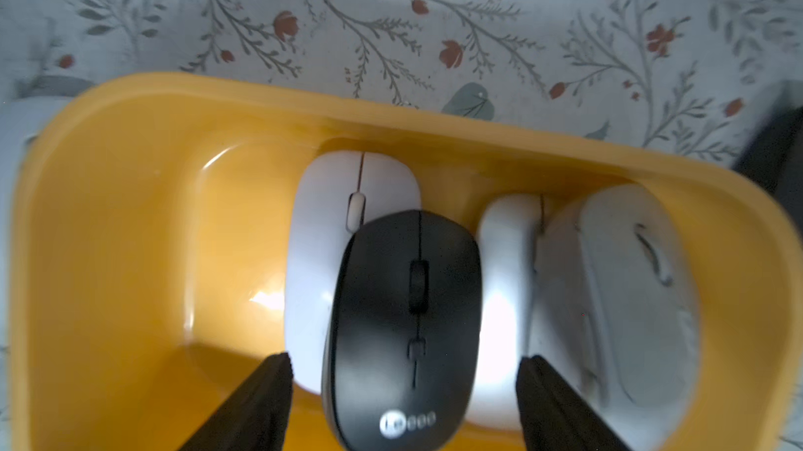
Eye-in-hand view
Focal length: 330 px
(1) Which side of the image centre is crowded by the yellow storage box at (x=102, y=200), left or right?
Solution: left
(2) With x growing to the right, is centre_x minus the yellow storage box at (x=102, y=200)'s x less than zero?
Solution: no
